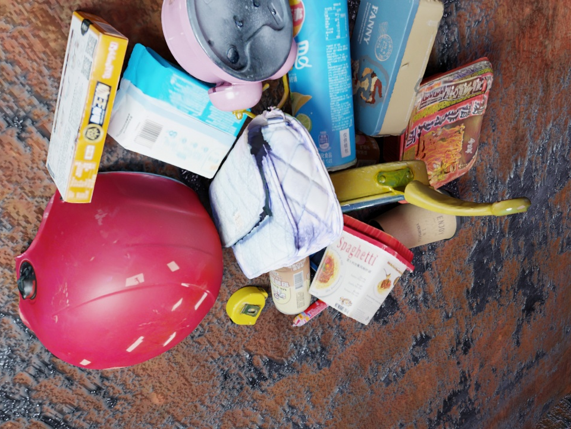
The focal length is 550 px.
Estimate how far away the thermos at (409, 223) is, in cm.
87.6
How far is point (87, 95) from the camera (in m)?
0.472
